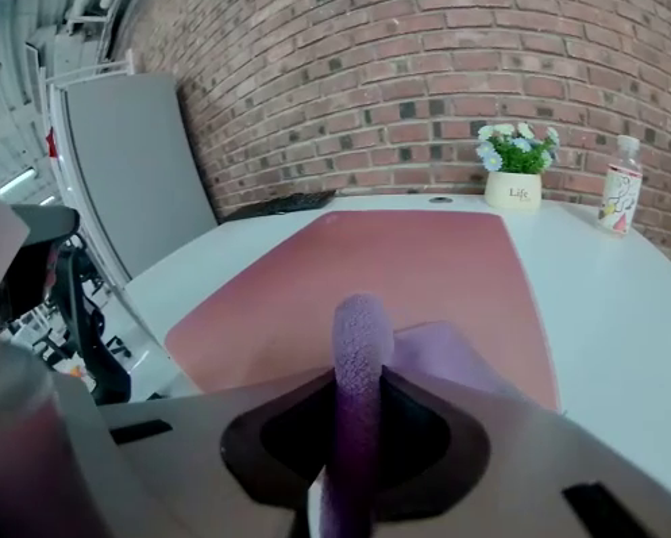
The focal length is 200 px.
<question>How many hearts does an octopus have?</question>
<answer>An octopus has three hearts.</answer>
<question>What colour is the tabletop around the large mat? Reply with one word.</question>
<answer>White</answer>
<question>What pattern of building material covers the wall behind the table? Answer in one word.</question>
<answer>Brick</answer>
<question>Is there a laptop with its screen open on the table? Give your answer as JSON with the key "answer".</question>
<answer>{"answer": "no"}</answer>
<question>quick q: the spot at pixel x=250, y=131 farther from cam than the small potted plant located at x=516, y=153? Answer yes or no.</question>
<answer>Yes.</answer>
